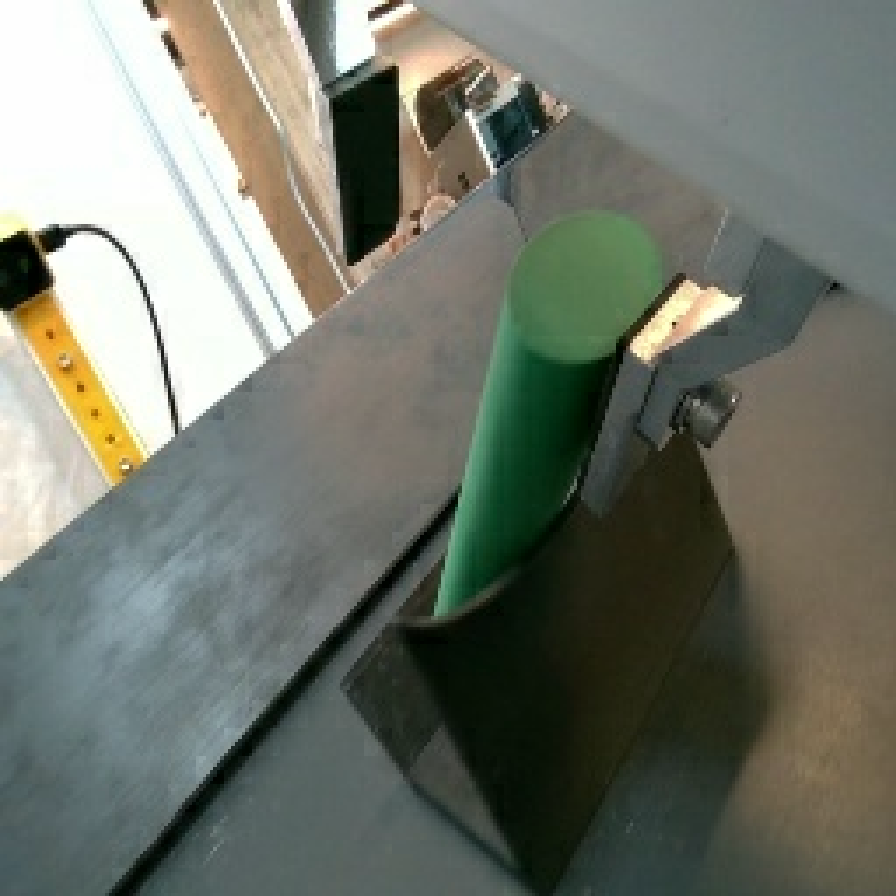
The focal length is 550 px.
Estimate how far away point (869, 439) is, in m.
0.20
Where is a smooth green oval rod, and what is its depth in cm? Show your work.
Position in the image: (575, 292)
Opposite edges: (484, 395), (590, 442)
Apparent span = √((590 - 484)² + (442 - 395)²) = 116 px
Real span ≈ 2.6 cm
Distance from the camera = focal length · real span / apparent span = 550 · 2.6 / 116 = 12.3 cm
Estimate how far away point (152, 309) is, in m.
0.51
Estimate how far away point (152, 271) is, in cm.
52.8
